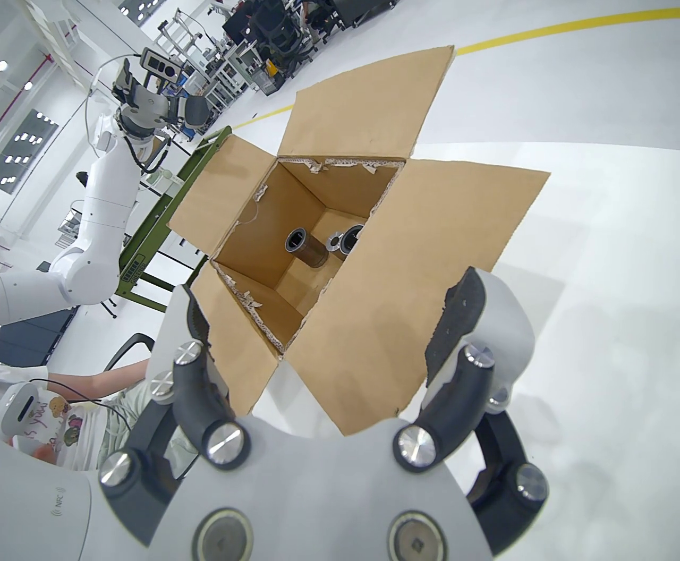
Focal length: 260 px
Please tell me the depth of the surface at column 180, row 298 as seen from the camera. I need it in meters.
0.102m
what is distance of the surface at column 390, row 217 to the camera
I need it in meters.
0.227m
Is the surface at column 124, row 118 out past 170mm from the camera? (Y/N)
Y
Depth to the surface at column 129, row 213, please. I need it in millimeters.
508mm
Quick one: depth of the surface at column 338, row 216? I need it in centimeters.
53.0cm
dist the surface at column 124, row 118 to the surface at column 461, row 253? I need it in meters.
0.574m
